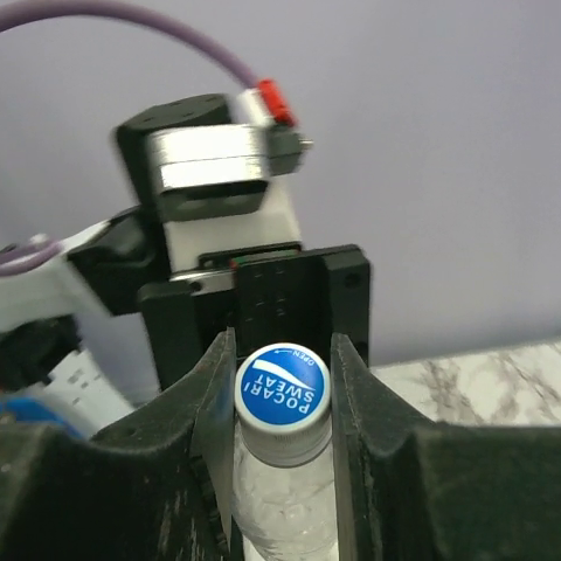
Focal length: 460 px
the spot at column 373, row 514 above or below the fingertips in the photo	below
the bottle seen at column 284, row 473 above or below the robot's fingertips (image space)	below
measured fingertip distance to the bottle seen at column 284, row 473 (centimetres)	4.0
